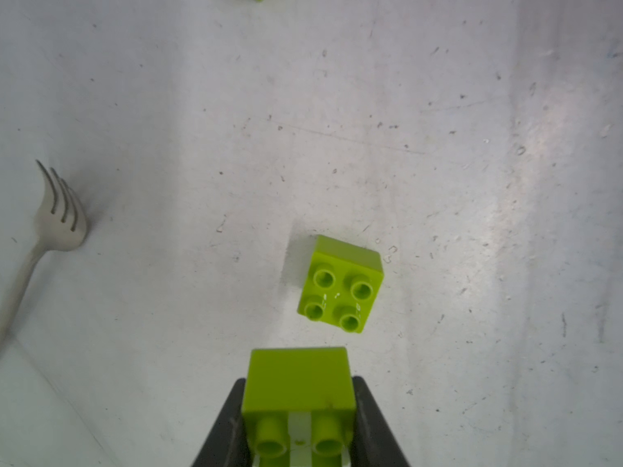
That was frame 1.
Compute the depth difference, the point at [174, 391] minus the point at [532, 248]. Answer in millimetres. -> ~54 millimetres
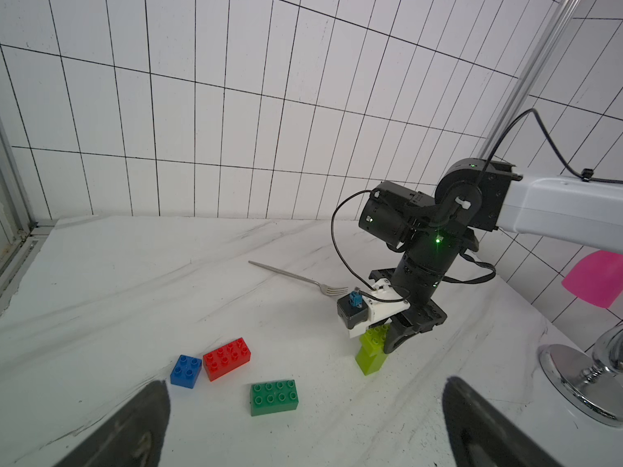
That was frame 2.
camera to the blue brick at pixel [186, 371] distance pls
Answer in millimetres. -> ~358 millimetres
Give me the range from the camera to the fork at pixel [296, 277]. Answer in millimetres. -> ~574 millimetres
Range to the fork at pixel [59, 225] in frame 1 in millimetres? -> ~134 millimetres
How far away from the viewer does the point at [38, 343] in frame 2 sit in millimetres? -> ~348 millimetres
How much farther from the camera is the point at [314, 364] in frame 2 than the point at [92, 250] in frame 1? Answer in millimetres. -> 301 millimetres
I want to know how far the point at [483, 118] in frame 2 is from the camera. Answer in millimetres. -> ~854 millimetres
